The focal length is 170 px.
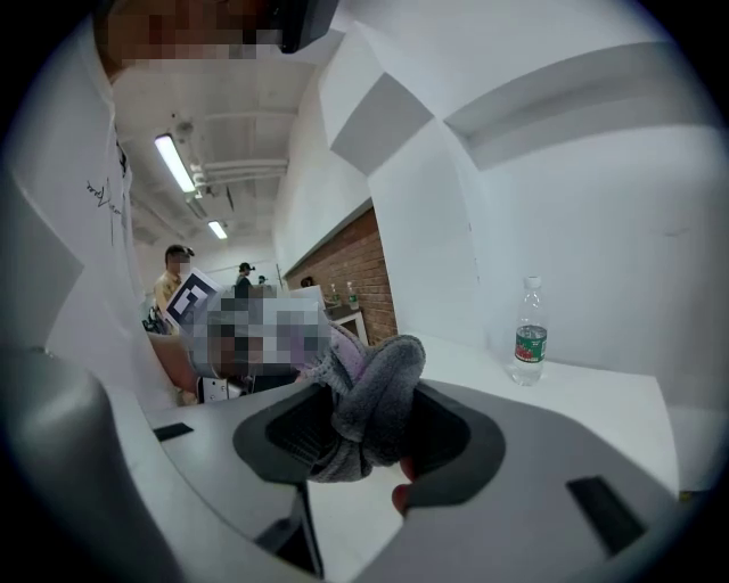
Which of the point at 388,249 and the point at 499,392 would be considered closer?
the point at 499,392

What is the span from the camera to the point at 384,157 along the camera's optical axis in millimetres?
557

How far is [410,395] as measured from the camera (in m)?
0.085

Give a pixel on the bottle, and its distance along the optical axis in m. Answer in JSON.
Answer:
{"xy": [526, 331], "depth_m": 0.255}

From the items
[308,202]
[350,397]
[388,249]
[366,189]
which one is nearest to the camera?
[350,397]

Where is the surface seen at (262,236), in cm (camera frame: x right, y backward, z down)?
(-291.4, -414.0, -156.4)

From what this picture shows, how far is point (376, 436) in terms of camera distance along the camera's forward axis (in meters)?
0.080

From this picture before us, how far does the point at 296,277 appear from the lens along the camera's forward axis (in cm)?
330.2

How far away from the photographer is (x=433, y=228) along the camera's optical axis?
1.624 ft

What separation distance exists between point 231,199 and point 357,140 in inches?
139.53

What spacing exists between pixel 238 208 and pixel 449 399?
14.601 feet

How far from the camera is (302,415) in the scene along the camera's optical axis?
0.233 ft

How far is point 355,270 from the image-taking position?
4.365ft

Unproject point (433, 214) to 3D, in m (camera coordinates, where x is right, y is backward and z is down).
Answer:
(0.196, -0.480, -0.240)

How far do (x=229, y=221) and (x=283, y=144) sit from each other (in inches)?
103.33

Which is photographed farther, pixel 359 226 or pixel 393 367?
pixel 359 226

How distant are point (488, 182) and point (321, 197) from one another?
120.5 centimetres

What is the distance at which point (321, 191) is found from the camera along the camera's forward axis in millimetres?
1247
